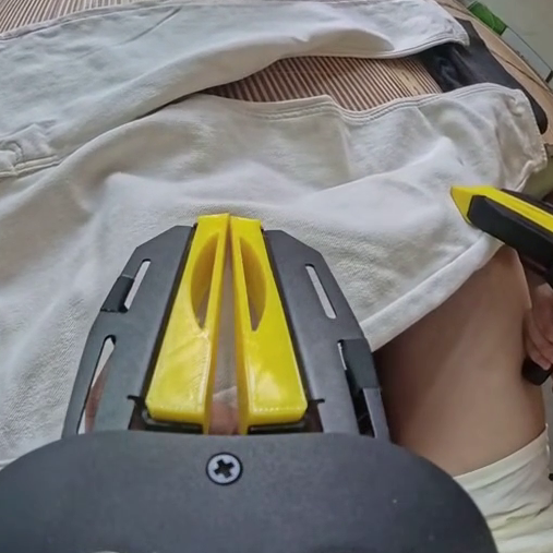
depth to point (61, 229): 22.4 cm.
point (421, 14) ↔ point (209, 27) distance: 60.3 cm.
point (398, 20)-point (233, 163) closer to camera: Point (233, 163).
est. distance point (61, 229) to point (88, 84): 18.6 cm.
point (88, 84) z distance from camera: 26.2 cm.
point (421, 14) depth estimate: 55.9 cm.
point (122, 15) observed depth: 34.9 cm.
